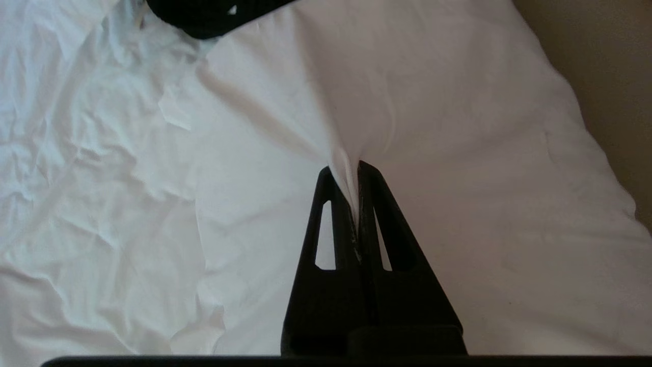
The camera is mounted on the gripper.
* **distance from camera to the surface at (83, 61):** 0.539 m
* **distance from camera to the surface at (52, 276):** 0.444 m
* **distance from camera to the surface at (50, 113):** 0.521 m
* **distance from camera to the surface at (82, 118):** 0.509 m
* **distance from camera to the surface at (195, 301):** 0.403 m
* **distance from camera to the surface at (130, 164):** 0.474 m
